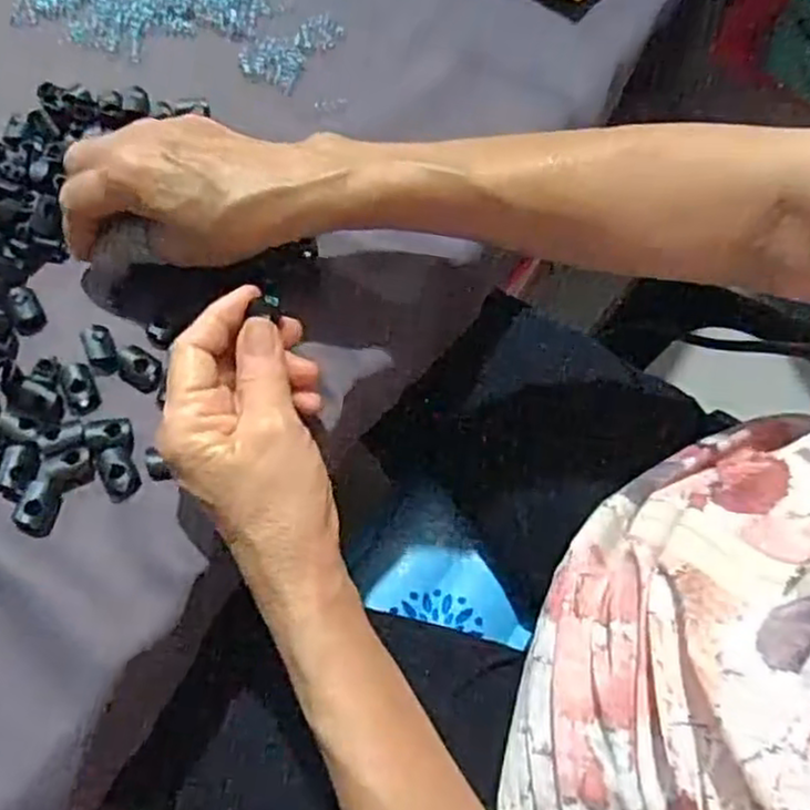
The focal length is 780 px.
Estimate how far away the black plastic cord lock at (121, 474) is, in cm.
34.7
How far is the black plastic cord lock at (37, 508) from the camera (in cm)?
33.7
